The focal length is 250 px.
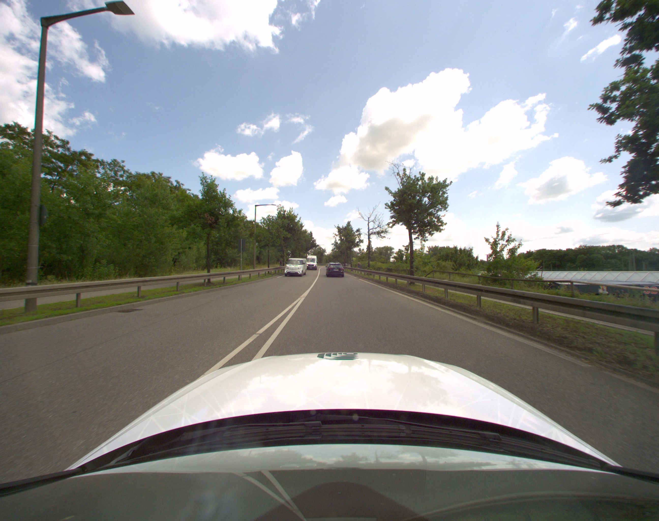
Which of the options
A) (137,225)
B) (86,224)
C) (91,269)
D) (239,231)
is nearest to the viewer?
(86,224)

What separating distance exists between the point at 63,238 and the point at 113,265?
3158mm

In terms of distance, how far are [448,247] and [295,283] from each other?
16.8 m

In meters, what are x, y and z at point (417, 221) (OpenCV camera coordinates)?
(5.00, -2.20, 14.83)

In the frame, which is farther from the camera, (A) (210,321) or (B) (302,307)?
(B) (302,307)

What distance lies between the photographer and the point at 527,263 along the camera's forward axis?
11.9 meters

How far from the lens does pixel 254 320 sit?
6.45 m

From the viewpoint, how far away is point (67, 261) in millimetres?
13138

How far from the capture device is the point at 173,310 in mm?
7830

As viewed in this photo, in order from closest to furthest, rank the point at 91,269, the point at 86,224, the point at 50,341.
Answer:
the point at 50,341 < the point at 86,224 < the point at 91,269

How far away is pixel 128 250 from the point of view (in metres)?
19.0

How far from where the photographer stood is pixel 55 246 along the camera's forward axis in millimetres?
11561

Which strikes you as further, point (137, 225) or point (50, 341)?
point (137, 225)

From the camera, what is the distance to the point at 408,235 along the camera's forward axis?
1490 cm

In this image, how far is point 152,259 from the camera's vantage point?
54.4 feet

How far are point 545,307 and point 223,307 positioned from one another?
869cm

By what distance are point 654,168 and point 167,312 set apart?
39.7 feet

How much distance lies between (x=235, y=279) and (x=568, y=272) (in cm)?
3457

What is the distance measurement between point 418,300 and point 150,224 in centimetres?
1801

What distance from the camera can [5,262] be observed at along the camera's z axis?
10.9m

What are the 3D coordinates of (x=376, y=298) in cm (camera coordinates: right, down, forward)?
(175, 160, 1018)

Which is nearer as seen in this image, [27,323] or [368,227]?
[27,323]

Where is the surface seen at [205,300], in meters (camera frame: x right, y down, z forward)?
(-5.17, 1.64, 9.90)
